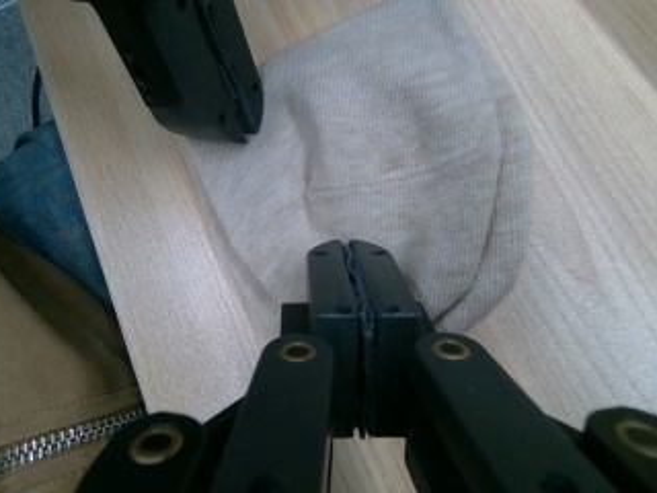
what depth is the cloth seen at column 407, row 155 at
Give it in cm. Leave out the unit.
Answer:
13.3
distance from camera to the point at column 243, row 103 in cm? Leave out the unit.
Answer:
11.9
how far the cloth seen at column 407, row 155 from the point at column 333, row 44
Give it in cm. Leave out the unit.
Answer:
4.6
